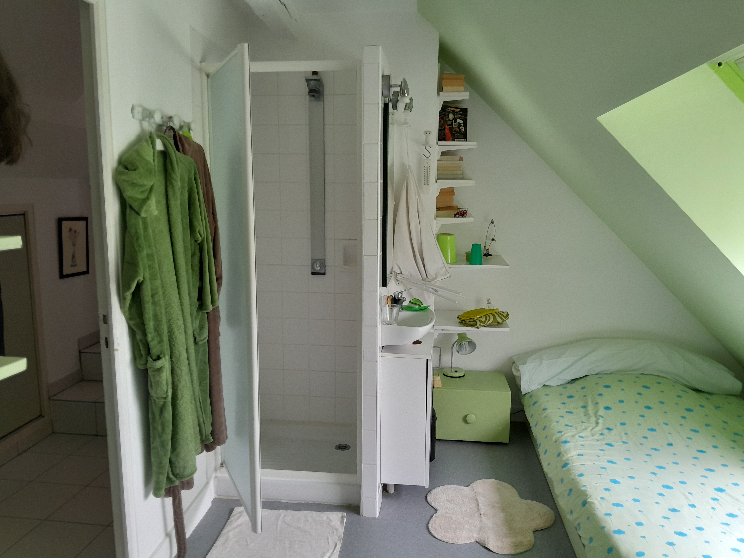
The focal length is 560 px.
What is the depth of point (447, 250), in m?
3.025
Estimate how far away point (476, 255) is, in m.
2.986
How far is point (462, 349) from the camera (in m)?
3.343
